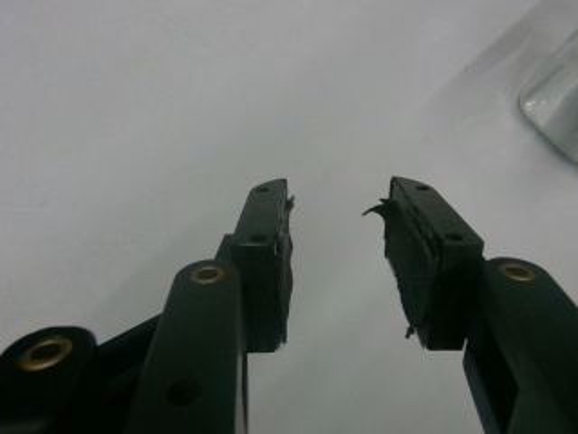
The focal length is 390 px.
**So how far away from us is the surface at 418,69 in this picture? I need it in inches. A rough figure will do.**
approximately 9 in

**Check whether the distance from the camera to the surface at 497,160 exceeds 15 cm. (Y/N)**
Y

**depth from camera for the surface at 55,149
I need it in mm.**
approximately 201 mm

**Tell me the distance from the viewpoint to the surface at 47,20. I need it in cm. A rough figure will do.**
approximately 22 cm

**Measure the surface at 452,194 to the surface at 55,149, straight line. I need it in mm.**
approximately 203 mm

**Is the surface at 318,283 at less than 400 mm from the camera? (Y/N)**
Y

